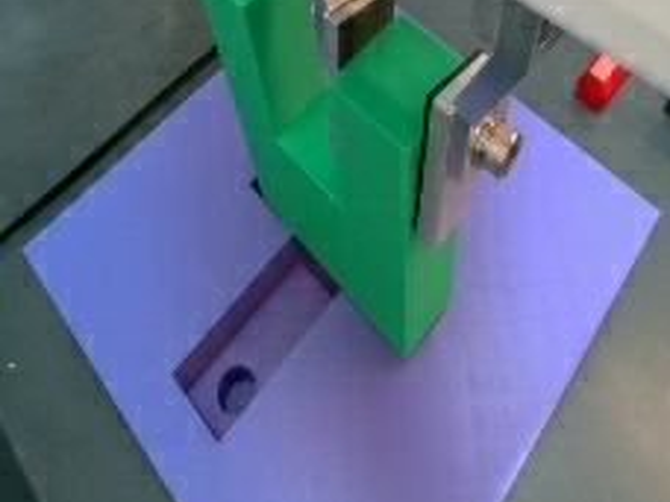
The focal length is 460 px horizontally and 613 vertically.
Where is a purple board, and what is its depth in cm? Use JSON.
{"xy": [357, 488], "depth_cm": 18.5}
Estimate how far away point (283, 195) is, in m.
0.214
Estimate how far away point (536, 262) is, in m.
0.222
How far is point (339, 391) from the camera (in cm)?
20.0
